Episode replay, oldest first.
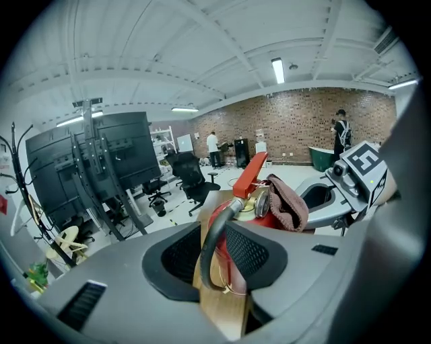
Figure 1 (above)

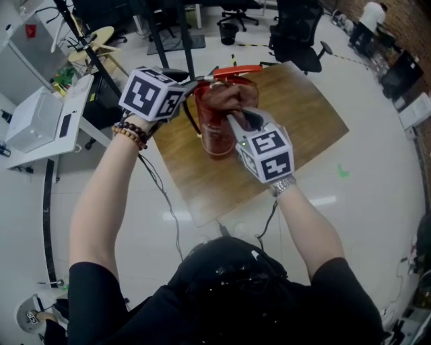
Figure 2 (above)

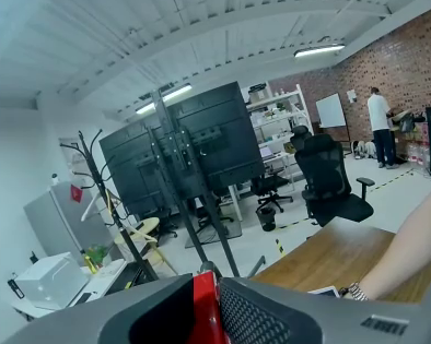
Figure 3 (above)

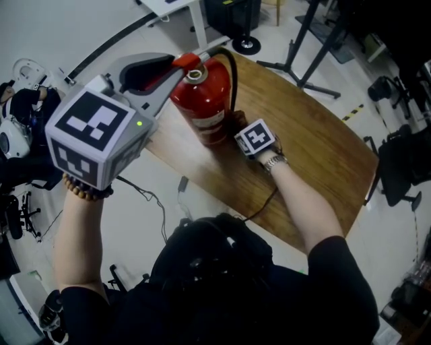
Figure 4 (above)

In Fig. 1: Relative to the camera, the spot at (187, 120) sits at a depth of 5.0 meters.
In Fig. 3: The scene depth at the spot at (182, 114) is 1.1 meters.
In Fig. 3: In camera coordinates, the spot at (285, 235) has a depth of 1.9 meters.
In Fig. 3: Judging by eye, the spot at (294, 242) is 1.7 meters from the camera.
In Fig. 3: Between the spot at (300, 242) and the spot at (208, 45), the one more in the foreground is the spot at (300, 242).
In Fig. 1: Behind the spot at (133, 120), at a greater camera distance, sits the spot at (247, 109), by 2.5 meters.
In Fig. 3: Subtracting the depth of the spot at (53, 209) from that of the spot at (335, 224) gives -0.3 meters.
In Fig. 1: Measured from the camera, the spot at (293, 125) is 2.6 meters away.
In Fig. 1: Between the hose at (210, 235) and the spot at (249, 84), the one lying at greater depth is the spot at (249, 84).
